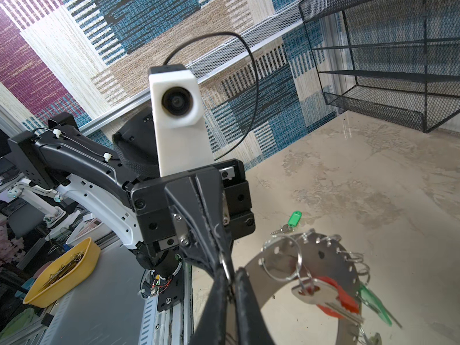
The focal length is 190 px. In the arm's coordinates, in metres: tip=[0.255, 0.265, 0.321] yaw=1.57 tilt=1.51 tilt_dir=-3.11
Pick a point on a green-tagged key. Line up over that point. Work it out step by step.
Green-tagged key: pixel (292, 219)
Spot straight below the gripper: below the picture
Error right in the picture ~ 0.031 m
Error up in the picture ~ 0.301 m
Picture right, in the arm's axes = (cos(yaw), sin(yaw)) = (cos(1.57), sin(1.57)) = (0.001, 1.000)
Picture up, in the arm's axes = (-sin(yaw), cos(yaw)) = (-1.000, 0.001)
Move = error right * picture right + error up * picture up = 0.031 * (0.001, 1.000) + 0.301 * (-1.000, 0.001) = (-0.301, 0.031) m
Target = tip + move = (0.255, 0.265) + (-0.301, 0.031) = (-0.046, 0.296) m
Distance to move = sqrt((-0.301)**2 + 0.031**2) = 0.303 m
Lined up already (within 0.02 m)? 0.303 >= 0.02, so no
